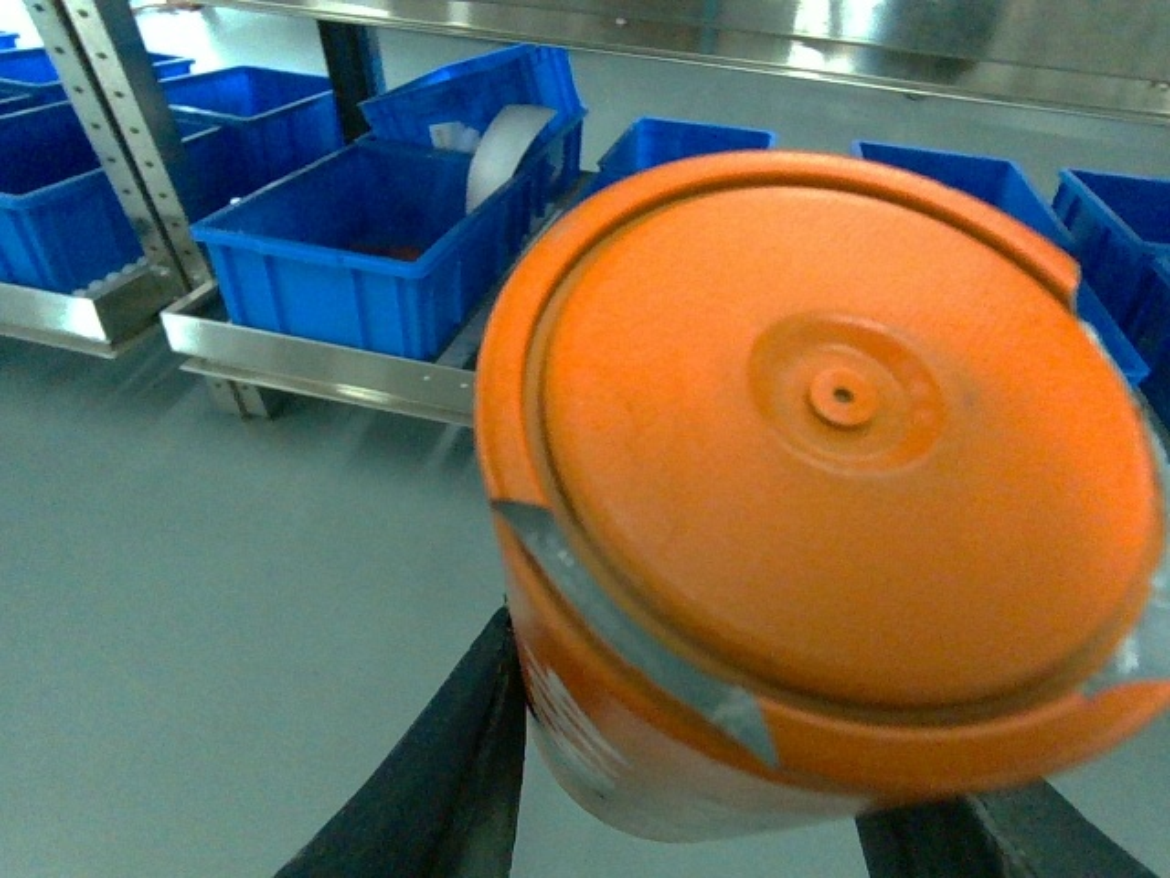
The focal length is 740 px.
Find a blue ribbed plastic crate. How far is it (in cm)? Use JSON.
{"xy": [282, 114], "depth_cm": 149.4}
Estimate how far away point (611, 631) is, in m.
0.065
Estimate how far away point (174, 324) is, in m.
1.100
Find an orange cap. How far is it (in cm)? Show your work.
Position in the image: (834, 439)
Edges: (770, 691), (883, 167)
Span in pixels = sqrt((883 - 770)**2 + (691 - 167)**2) = 536 px
Actual span ~ 5.0 cm
Distance = focal length * actual span / span in pixels = 740 * 5.0 / 536 = 6.9 cm
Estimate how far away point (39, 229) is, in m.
1.102
